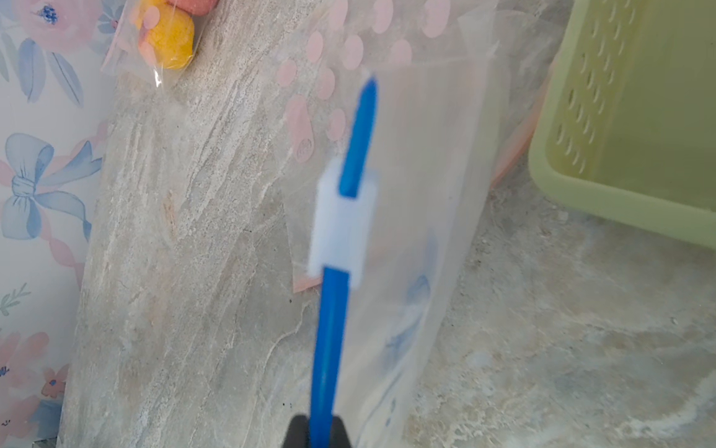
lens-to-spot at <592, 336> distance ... 0.236 m.
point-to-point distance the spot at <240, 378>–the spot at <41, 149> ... 0.486 m.
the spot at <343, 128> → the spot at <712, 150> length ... 0.226 m.
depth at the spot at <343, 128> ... 0.341 m.
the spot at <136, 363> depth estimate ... 0.464 m.
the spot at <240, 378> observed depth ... 0.369 m.
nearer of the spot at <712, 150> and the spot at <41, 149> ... The spot at <712, 150>.
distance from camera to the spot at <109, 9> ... 0.664 m.
